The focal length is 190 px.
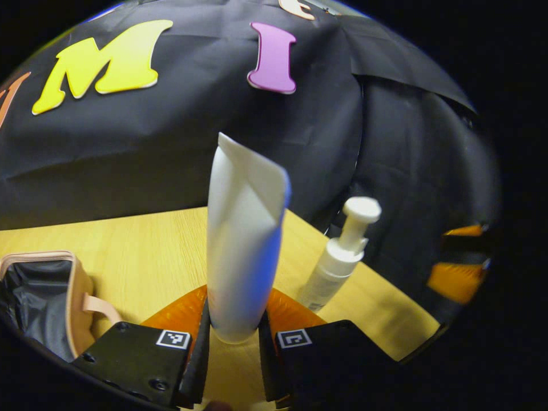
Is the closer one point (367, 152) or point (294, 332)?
point (294, 332)

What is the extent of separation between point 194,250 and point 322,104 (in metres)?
0.583

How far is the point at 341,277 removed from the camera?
0.505 feet

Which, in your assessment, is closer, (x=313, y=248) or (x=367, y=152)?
(x=313, y=248)

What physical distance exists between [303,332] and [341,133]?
63.1cm

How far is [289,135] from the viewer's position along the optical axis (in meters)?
0.476

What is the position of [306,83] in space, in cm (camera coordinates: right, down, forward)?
(12.0, -40.8, 42.1)

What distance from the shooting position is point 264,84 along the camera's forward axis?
36.1 centimetres

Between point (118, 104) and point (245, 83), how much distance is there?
29.5 cm

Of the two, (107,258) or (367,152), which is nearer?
(107,258)

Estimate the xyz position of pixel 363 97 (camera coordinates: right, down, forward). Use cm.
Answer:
(38.8, -47.4, 53.4)

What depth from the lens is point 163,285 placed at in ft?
0.654

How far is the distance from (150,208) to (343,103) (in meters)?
0.704

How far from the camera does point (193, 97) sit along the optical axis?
11.58 inches

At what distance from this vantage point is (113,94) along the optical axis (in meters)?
0.180

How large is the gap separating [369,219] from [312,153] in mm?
455

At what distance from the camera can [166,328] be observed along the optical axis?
61 millimetres

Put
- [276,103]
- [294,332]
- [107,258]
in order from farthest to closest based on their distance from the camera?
[276,103] > [107,258] > [294,332]

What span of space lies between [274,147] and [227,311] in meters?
0.464

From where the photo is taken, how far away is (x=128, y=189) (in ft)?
0.998

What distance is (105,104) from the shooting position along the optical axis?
0.182m

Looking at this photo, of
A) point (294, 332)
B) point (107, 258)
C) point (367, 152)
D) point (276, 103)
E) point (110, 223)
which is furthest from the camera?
point (367, 152)

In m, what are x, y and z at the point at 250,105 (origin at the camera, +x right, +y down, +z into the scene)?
(-0.045, -0.277, 0.377)
